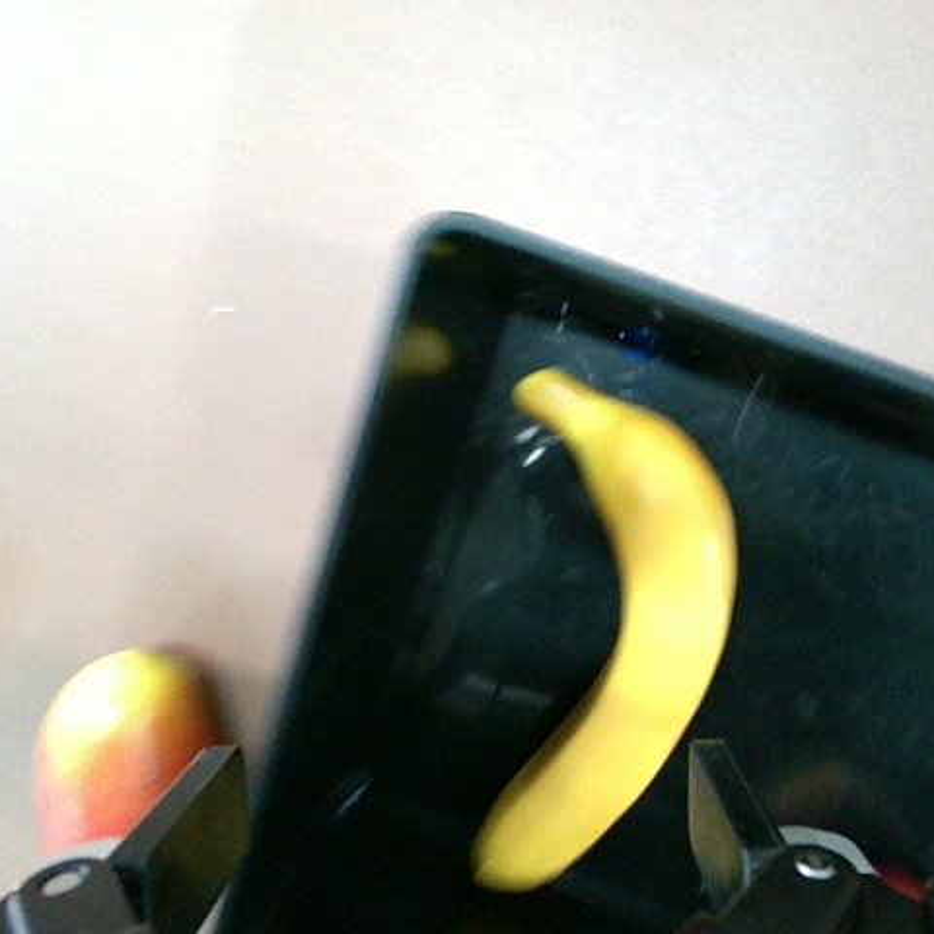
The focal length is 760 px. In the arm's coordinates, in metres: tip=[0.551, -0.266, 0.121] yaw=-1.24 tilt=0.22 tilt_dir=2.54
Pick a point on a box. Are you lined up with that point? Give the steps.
Box: pixel (357, 584)
Where the gripper would land: (550, 567)
Gap right in the picture ≈ -0.047 m
Gap up in the picture ≈ 0.018 m (measured in the arm's xy plane; from this camera angle, the point appears below the landing spot)
Picture right, in the arm's axes = (cos(yaw), sin(yaw)) = (cos(-1.24), sin(-1.24)) = (0.325, -0.946)
Picture up, in the arm's axes = (-sin(yaw), cos(yaw)) = (0.946, 0.325)
Move = gap right × picture right + gap up × picture up = -0.047 × (0.325, -0.946) + 0.018 × (0.946, 0.325) = (0.002, 0.050) m
Goal = tip + move = (0.551, -0.266) + (0.002, 0.050) = (0.553, -0.216) m
Distance to move = √(0.002² + 0.050²) = 0.050 m
Lined up (within 0.02 m)? 0.050 ≥ 0.02, so no
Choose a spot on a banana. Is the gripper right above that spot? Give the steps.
Banana: pixel (656, 584)
Where the gripper would land: (550, 567)
Gap right in the picture ≈ 0.039 m
Gap up in the picture ≈ 0.008 m (measured in the arm's xy plane; from this camera angle, the point appears below the landing spot)
Picture right, in the arm's axes = (cos(yaw), sin(yaw)) = (cos(-1.24), sin(-1.24)) = (0.325, -0.946)
Picture up, in the arm's axes = (-sin(yaw), cos(yaw)) = (0.946, 0.325)
Move = gap right × picture right + gap up × picture up = 0.039 × (0.325, -0.946) + 0.008 × (0.946, 0.325) = (0.020, -0.034) m
Goal = tip + move = (0.551, -0.266) + (0.020, -0.034) = (0.571, -0.300) m
Distance to move = √(0.020² + (-0.034)²) = 0.039 m
Lined up (within 0.02 m)? 0.039 ≥ 0.02, so no
